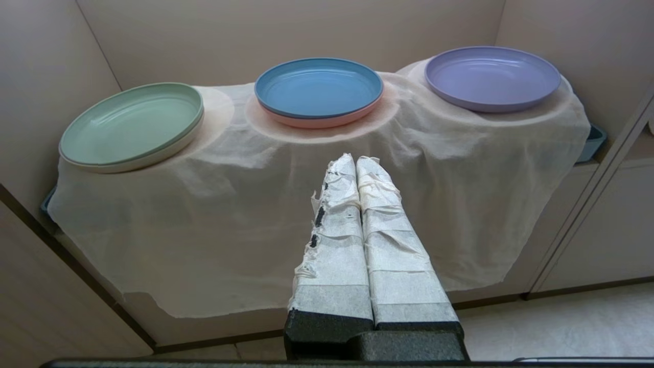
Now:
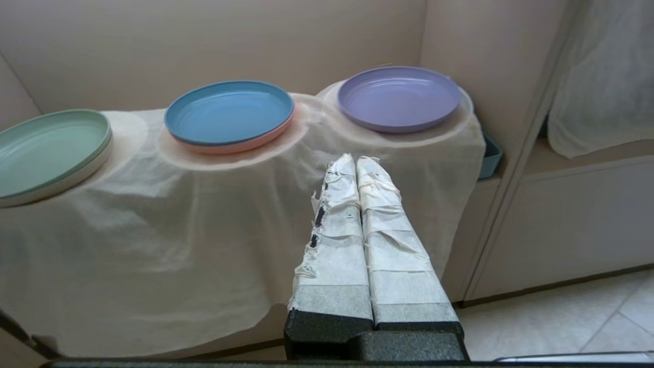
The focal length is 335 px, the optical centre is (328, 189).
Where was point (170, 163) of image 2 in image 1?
[265, 135]
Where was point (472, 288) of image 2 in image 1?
[542, 279]
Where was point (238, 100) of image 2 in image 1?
[321, 76]
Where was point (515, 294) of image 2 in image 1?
[584, 289]
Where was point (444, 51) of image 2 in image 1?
[530, 30]
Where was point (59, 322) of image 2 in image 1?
[152, 288]
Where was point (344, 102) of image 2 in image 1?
[433, 81]
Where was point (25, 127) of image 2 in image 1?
[118, 98]
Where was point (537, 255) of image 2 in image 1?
[617, 248]
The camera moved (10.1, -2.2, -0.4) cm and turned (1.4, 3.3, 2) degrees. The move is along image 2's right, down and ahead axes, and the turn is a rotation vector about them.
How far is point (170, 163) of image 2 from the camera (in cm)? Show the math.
Match in image 1: (265, 135)
Lens distortion: small
Corrected for the turn = (265, 135) rotated by (-1.4, -3.3, -2) degrees = (243, 145)
Parallax in x = 243 - 170 = 73 px
Pixels from centre = 243 - 328 = -85 px
Depth = (focal length * move right - pixels from centre * move ahead) / parallax = (335 * 10.1 - (-85) * (-0.4)) / 73 = (3383.5 - 34) / 73 = 3349.5 / 73 = 45.9 cm
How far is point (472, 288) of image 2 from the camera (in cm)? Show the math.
Match in image 1: (542, 279)
Lens distortion: small
Corrected for the turn = (542, 279) rotated by (-1.4, -3.3, -2) degrees = (520, 278)
Parallax in x = 520 - 472 = 48 px
Pixels from centre = 520 - 328 = 192 px
Depth = (focal length * move right - pixels from centre * move ahead) / parallax = (335 * 10.1 - 192 * (-0.4)) / 48 = (3383.5 - (-76.8)) / 48 = 3460.3 / 48 = 72.1 cm
